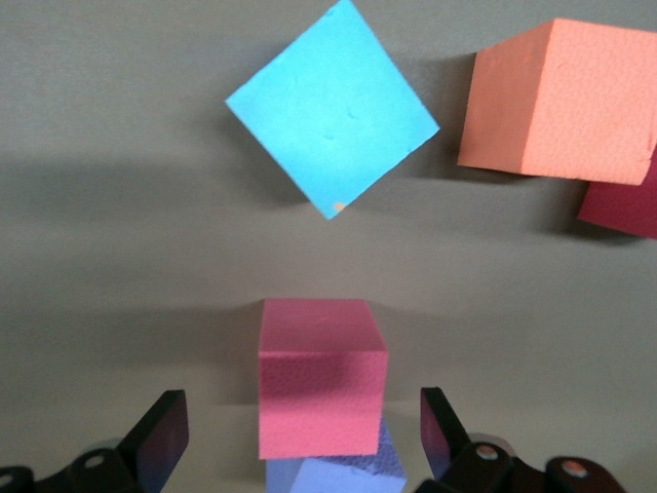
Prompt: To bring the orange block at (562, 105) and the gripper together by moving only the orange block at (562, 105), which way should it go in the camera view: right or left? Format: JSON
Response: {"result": "left"}

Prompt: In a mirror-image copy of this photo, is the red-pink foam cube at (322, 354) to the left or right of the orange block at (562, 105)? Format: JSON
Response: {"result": "right"}

